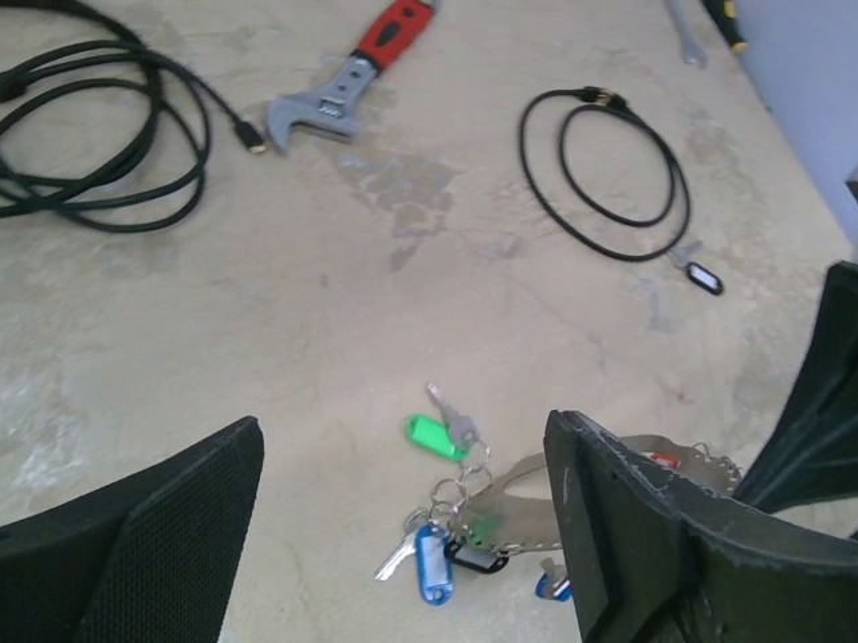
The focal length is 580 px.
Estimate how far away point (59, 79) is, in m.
0.39
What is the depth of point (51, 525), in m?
0.08
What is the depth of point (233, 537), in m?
0.11
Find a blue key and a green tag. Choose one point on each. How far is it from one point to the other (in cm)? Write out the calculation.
Blue key: pixel (436, 575), depth ~ 36.7 cm
Green tag: pixel (428, 432), depth ~ 39.5 cm
Gap in the image plane ~ 8.7 cm
Depth gap = 39.5 - 36.7 = 2.8 cm
Distance = sqrt(gap in the image plane**2 + depth gap**2) = sqrt(8.7**2 + 2.8**2) = 9.1 cm
